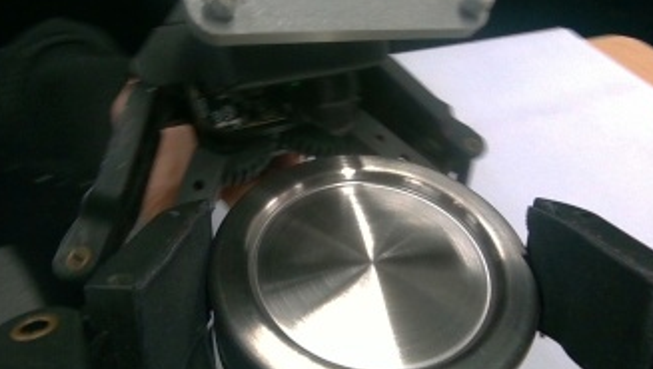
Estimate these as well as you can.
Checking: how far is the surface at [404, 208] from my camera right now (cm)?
9.2 cm
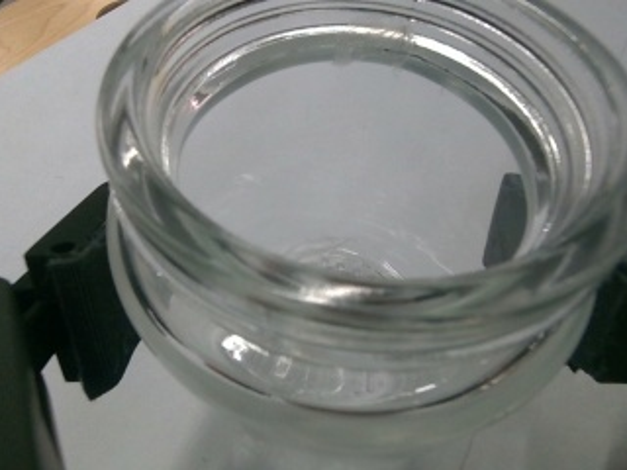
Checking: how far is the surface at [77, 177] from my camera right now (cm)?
19.7 cm
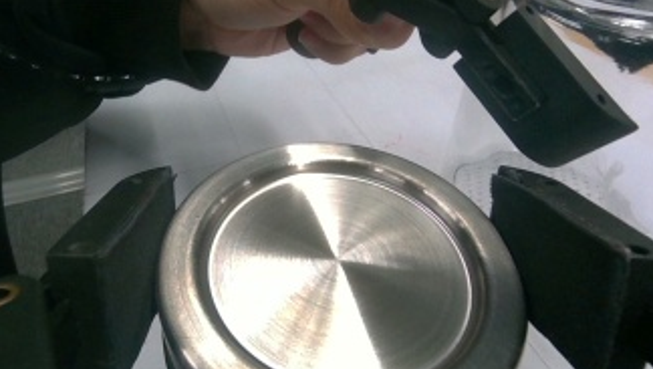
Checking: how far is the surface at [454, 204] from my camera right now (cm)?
9.3 cm
